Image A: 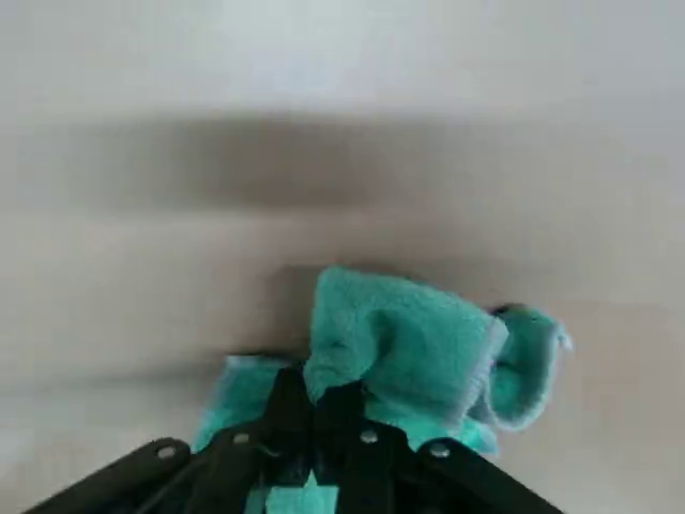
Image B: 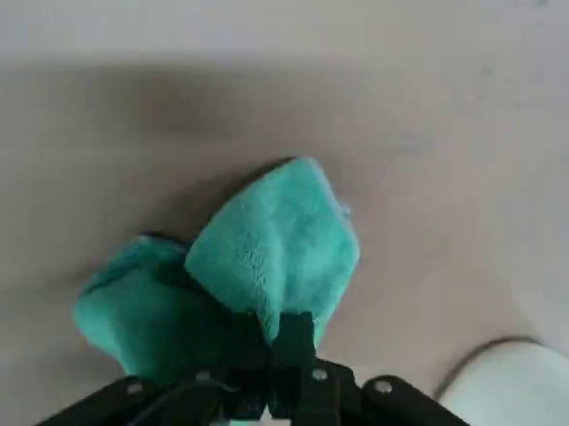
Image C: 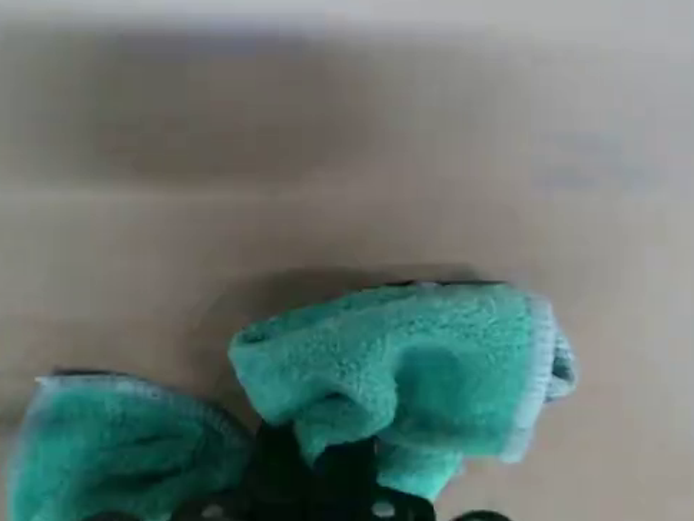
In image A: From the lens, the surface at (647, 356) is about 184 mm away.
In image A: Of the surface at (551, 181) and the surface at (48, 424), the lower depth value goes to the surface at (551, 181).
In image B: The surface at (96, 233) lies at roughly 188 mm from the camera.
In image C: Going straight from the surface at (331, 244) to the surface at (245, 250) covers 22 mm.
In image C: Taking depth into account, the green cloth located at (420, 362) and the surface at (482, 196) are 47 mm apart.
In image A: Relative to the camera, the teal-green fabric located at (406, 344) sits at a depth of 136 mm.
